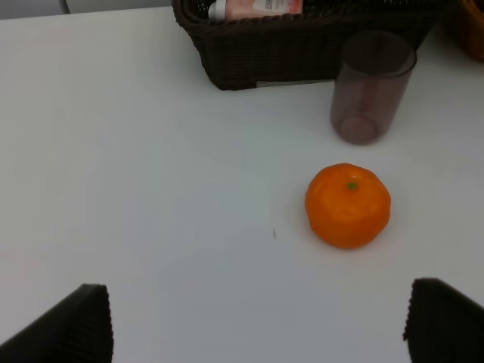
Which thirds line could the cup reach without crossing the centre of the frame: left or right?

Right

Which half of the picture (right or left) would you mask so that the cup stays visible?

Left

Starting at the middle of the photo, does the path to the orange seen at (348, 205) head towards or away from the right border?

Towards

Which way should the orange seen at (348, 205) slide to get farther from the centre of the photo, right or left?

Right

